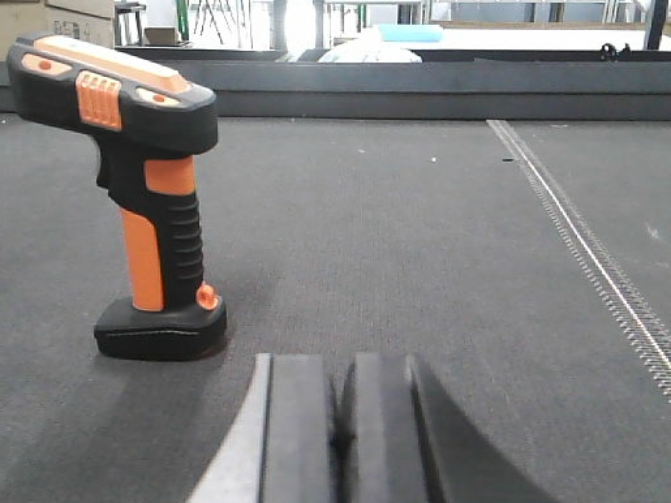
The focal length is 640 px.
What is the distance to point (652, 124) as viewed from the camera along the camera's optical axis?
87.8 centimetres

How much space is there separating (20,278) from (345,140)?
0.455 metres

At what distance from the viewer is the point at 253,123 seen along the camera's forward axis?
0.915 meters

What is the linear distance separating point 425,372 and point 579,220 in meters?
0.503

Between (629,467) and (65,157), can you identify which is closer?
(629,467)

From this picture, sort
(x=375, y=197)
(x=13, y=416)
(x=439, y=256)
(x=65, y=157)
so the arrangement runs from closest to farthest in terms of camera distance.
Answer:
1. (x=13, y=416)
2. (x=439, y=256)
3. (x=375, y=197)
4. (x=65, y=157)

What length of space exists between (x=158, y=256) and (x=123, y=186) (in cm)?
4.2

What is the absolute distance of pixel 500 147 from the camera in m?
0.785

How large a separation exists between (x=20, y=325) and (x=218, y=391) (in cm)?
15.4

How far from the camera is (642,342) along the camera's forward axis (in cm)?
39.6

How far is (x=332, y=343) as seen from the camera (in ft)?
1.287

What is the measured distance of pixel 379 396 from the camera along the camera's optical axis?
0.327ft

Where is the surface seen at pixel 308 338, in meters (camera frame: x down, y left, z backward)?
(0.053, 0.017, -0.398)

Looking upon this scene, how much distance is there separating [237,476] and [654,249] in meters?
0.508

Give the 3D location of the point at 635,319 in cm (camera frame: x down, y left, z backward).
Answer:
(4.4, -19.2, -41.9)

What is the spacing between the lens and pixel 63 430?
32.3cm

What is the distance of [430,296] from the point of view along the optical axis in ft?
1.463

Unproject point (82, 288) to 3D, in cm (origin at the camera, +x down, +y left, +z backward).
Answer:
(2.6, 17.8, -46.0)

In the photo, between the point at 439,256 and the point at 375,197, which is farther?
the point at 375,197

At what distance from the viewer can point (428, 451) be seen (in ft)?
0.288

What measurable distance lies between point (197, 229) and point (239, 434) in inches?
10.82

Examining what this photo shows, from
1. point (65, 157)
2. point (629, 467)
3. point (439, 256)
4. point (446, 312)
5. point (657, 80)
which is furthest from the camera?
point (657, 80)

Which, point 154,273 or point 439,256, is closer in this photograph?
point 154,273
